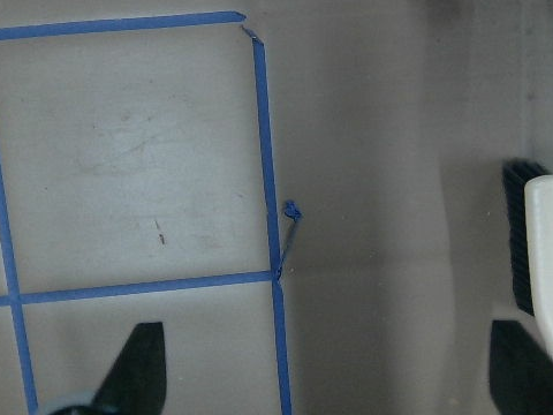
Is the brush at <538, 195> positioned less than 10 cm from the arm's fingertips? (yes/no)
No.
